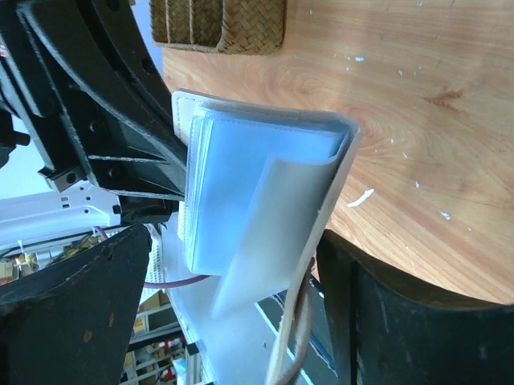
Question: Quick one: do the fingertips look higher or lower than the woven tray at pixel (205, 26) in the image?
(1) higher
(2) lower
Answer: (2)

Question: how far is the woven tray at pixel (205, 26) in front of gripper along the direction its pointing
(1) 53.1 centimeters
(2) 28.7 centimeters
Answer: (2)

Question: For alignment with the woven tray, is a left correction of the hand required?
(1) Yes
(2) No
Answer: (1)

